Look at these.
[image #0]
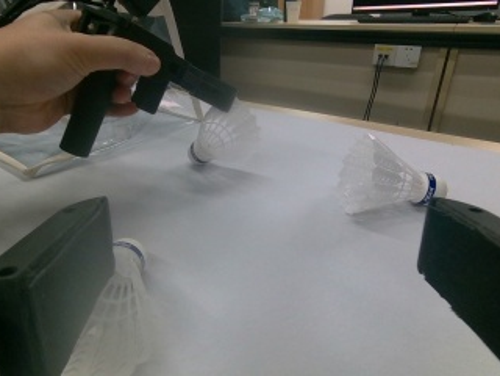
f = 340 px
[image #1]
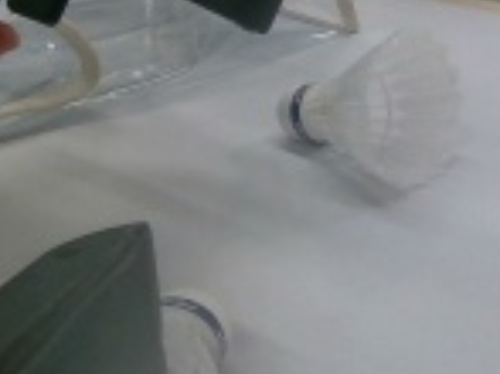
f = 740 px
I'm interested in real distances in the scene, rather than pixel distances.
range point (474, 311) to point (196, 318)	8.4 cm
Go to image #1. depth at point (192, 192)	31.0 cm
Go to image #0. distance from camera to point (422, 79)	135.0 cm
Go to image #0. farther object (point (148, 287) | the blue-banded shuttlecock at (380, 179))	the blue-banded shuttlecock at (380, 179)
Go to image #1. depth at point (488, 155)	31.3 cm
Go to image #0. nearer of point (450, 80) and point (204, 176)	point (204, 176)
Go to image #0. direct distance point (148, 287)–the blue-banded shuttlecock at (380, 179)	17.6 cm
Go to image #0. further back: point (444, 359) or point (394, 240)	point (394, 240)
